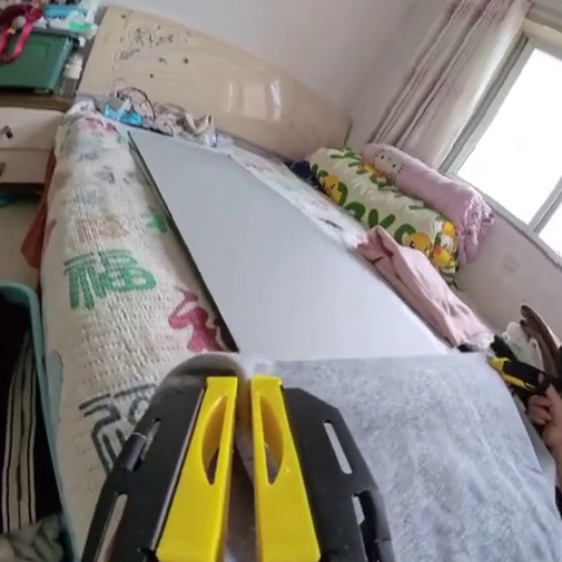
For this image, determine the depth of pixel x=100, y=226. Answer: about 639 mm
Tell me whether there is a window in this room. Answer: Yes, there is a window on the right.
Let me check the distance from pixel x=161, y=116 to pixel x=420, y=228. Answer: about 2170 mm
Range to the white board at pixel x=259, y=249? Answer: about 821 mm
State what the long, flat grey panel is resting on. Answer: The long grey panel is resting on the bed.
Tell me how far it is between the white board at pixel x=259, y=249 and pixel x=239, y=329. Answer: about 379 mm
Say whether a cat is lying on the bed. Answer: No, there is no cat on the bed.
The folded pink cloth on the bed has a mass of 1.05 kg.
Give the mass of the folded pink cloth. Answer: 1.05 kg
